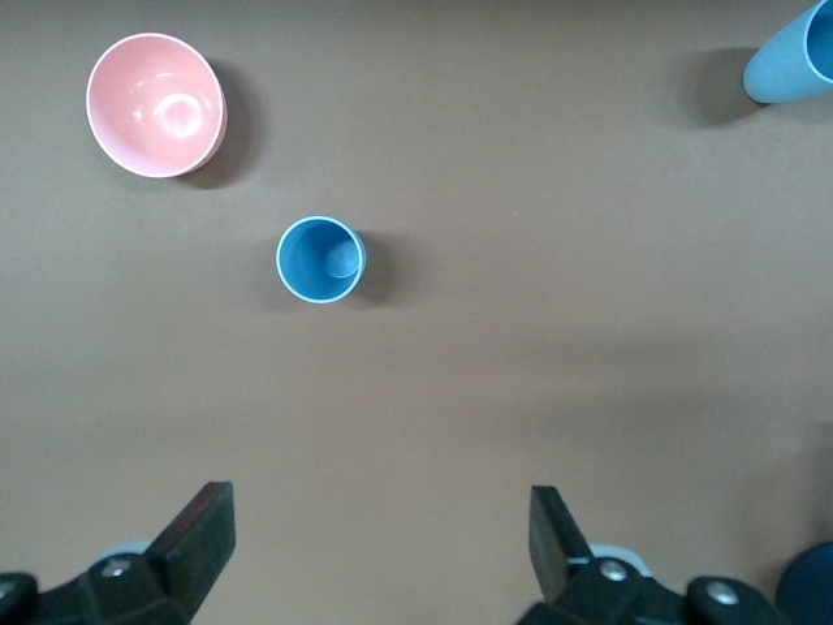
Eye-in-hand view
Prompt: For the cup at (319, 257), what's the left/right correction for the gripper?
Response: Left: 3.8 inches.

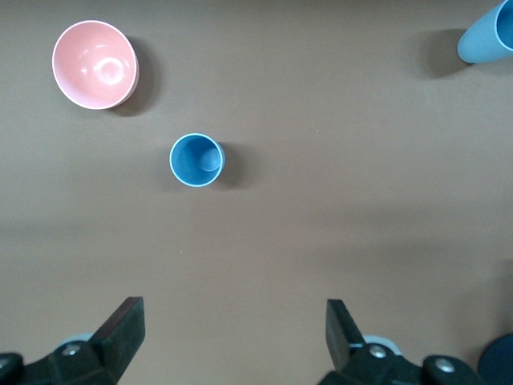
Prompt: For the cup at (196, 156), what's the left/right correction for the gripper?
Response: Left: 3.8 inches.

